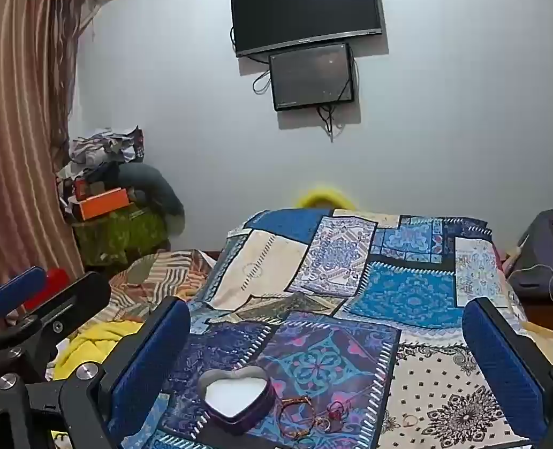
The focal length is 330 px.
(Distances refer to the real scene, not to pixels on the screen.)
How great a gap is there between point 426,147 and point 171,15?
163.2 centimetres

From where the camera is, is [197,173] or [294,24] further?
[197,173]

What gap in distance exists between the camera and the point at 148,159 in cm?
197.0

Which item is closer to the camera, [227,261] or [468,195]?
[227,261]

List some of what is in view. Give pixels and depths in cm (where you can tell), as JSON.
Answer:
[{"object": "dark bag", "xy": [543, 257], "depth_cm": 113.8}, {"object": "bracelet", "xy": [296, 418]}]

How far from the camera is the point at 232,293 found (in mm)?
782

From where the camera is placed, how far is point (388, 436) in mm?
319

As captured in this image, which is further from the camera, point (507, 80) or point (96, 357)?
point (507, 80)

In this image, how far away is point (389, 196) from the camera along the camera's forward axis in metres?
1.57

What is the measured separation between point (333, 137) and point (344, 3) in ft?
2.20

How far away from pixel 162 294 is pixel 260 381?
0.85 metres

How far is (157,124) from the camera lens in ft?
6.12

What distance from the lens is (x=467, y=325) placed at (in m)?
0.11

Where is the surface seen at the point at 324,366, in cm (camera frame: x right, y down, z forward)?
(6.3, 20.1, 43.5)

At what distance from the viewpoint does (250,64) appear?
157.4cm

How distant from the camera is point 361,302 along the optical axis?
0.66m

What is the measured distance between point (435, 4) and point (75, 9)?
7.774 feet

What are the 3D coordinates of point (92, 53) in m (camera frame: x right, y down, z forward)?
(-1.371, -1.181, 1.880)
